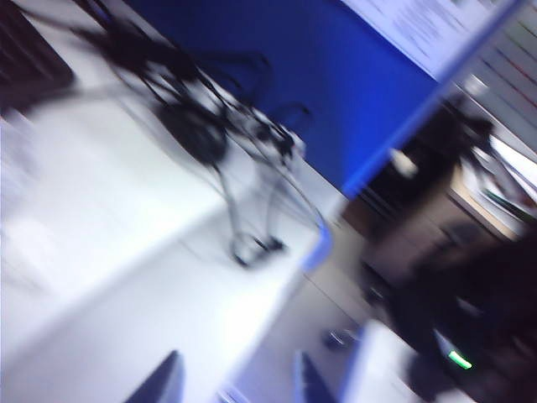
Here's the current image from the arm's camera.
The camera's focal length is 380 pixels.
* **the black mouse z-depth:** 44.8 cm.
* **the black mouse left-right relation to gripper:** Left.
